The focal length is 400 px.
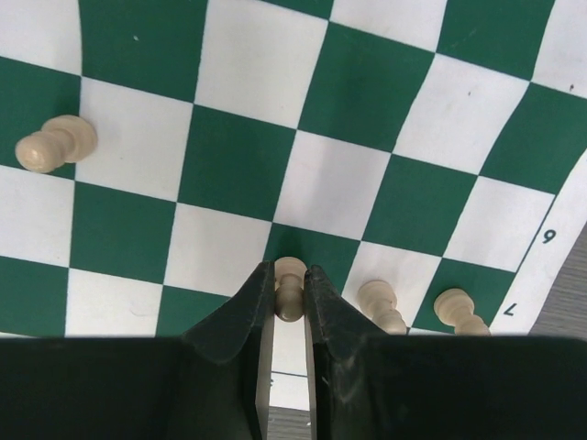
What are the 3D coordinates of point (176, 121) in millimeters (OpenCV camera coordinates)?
(-41, -34, 139)

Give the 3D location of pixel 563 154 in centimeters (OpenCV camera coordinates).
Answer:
(10.6, -2.6, 15.3)

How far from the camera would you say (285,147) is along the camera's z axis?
0.478 feet

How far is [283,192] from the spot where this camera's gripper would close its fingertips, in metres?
0.030

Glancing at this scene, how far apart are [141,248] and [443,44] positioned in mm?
133

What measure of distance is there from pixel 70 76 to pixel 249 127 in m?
0.061

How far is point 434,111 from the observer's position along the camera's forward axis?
0.467ft

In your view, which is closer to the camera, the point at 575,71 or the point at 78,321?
the point at 575,71

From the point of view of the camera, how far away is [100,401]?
31 millimetres

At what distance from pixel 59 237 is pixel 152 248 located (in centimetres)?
3.5

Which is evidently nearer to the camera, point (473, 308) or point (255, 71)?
point (255, 71)

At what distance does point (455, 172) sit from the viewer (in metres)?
0.154

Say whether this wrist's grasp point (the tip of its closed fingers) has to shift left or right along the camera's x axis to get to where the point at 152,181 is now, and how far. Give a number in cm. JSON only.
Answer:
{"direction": "left", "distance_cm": 5.0}

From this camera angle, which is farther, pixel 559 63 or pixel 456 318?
pixel 456 318

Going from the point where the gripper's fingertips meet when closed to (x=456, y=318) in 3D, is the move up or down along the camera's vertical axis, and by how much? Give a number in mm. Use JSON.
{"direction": "down", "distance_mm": 21}

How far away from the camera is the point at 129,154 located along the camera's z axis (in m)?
0.143

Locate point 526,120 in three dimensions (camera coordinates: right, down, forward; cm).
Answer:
(8.6, -3.7, 14.6)

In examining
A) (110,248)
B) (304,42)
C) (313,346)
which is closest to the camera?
(313,346)

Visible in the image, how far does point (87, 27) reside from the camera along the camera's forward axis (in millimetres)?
125

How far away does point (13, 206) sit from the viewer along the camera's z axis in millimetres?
147

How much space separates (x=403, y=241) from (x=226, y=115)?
3.39 inches

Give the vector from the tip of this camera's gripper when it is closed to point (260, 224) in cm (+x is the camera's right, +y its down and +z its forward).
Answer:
(-1.1, -1.8, 0.7)

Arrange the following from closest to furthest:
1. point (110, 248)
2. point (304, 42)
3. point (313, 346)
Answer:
point (313, 346)
point (304, 42)
point (110, 248)

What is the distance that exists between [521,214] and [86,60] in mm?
173

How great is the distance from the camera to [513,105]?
0.469 ft

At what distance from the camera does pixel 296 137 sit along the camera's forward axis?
0.145 m

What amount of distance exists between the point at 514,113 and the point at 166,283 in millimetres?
149
